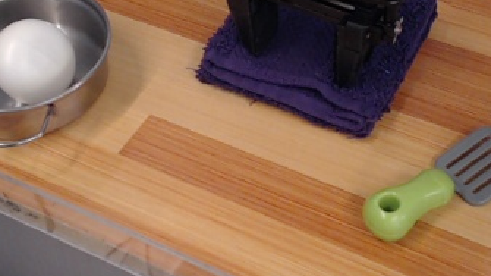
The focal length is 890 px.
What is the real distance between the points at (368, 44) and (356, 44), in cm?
0.7
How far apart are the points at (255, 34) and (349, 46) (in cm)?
6.2
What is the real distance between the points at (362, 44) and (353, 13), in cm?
1.6
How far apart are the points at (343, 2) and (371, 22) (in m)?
0.022
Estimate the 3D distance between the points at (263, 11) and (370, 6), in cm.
6.9
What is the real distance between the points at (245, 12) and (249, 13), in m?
0.002
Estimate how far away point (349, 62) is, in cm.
44.6
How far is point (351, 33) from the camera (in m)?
0.429
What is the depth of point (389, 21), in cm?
42.8
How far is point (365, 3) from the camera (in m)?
0.430
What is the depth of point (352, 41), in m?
0.433
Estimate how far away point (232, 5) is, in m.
0.461
